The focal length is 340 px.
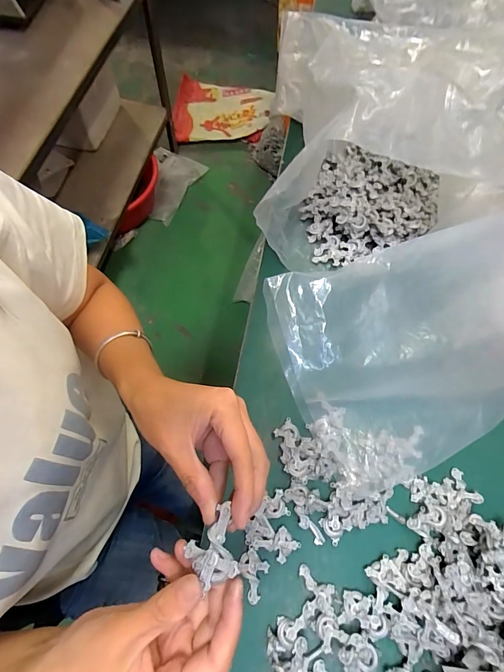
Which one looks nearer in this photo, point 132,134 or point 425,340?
point 425,340

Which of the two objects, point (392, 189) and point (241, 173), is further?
point (241, 173)

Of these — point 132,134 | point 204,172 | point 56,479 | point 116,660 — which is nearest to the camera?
point 116,660

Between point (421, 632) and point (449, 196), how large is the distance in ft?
1.984

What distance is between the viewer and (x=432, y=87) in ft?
1.160

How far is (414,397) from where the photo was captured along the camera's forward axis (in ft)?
1.337

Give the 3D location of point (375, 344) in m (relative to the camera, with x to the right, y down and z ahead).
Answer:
(0.118, 0.009, 0.334)

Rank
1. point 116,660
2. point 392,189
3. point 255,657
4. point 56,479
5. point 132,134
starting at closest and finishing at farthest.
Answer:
1. point 116,660
2. point 56,479
3. point 255,657
4. point 392,189
5. point 132,134

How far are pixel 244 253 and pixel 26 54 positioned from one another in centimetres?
83.9

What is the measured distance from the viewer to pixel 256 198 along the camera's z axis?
4.816ft

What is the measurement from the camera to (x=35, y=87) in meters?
0.885

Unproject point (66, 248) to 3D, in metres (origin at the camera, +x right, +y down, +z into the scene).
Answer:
(-0.177, -0.083, 0.324)

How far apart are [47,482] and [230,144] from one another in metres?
1.698

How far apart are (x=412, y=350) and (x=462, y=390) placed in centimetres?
13.0

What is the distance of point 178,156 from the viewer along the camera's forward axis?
1.572 metres

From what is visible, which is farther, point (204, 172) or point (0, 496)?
point (204, 172)

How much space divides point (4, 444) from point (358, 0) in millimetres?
1034

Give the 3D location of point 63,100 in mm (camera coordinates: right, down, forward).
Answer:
(-485, -599, 886)

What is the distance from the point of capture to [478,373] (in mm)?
385

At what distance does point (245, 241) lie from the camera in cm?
135.0

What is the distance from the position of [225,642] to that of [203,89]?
84.61 inches

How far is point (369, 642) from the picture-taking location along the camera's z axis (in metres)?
0.331

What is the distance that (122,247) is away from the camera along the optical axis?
138.2cm
